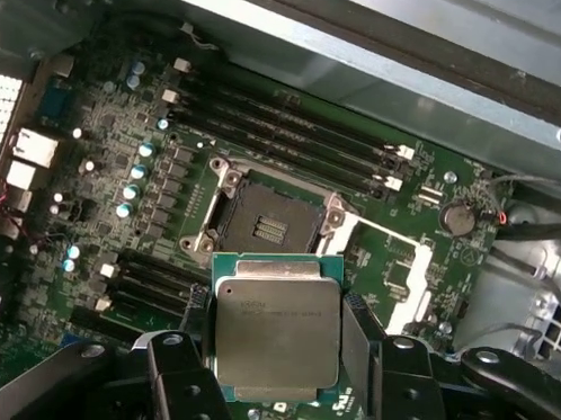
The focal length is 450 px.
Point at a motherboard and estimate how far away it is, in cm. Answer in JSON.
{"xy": [108, 162], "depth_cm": 29.0}
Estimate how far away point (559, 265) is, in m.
0.32
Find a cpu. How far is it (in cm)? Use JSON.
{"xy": [276, 324], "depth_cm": 14.9}
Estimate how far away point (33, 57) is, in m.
0.22
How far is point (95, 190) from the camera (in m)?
0.29
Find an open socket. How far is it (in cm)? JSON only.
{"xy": [270, 219], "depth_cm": 29.1}
